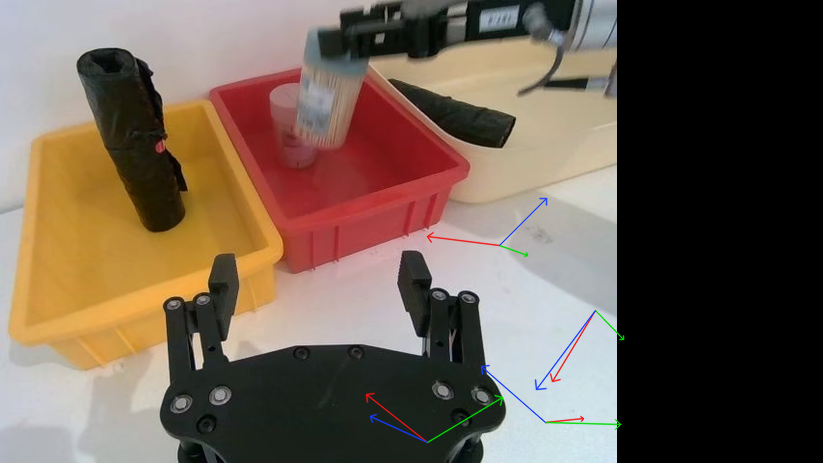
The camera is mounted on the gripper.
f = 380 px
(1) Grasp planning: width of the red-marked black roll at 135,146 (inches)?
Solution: 2.0 inches
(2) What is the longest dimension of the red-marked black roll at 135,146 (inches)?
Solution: 6.6 inches
